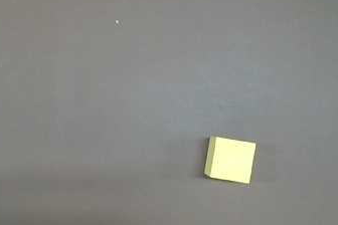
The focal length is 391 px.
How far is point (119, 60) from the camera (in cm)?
65.1
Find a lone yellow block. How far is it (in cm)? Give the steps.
Location: (230, 160)
Opposite edges: (206, 156), (252, 163)
Span in the image = sqrt((252 - 206)^2 + (163 - 156)^2) = 47 px
Physical span ≈ 6.9 cm
Distance from the camera = focal length * physical span / span in the image = 391 * 6.9 / 47 = 57.4 cm
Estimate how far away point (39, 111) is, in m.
0.656
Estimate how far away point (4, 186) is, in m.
0.660
